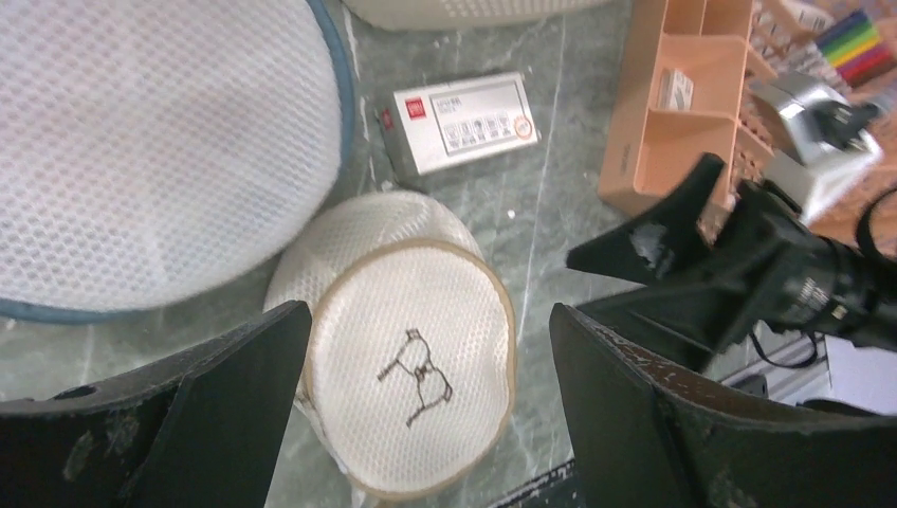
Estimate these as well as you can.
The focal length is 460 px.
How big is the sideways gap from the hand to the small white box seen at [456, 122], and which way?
Right by 0.010 meters

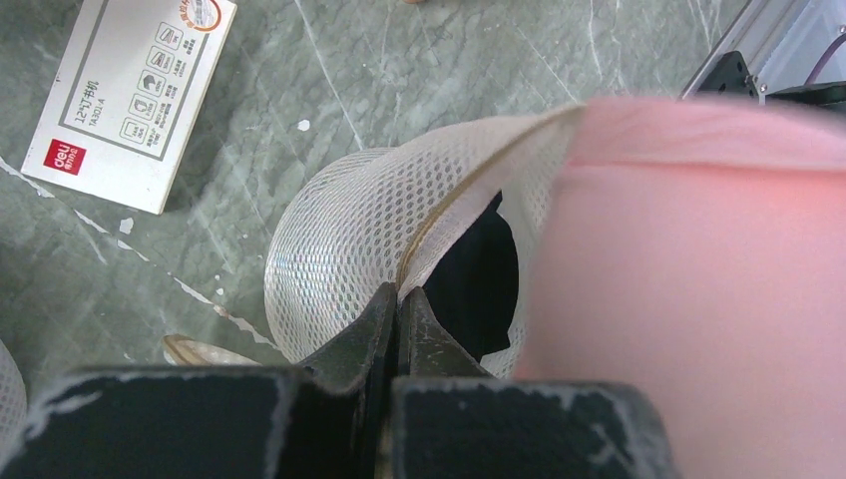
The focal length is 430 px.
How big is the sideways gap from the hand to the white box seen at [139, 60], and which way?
Left by 0.125 meters

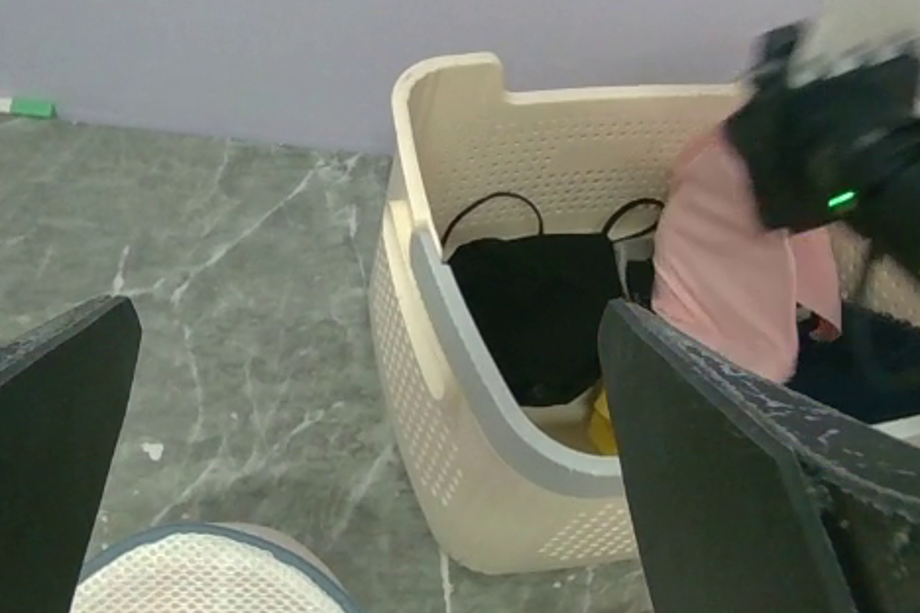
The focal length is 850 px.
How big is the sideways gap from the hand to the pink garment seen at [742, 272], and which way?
Right by 0.187 meters

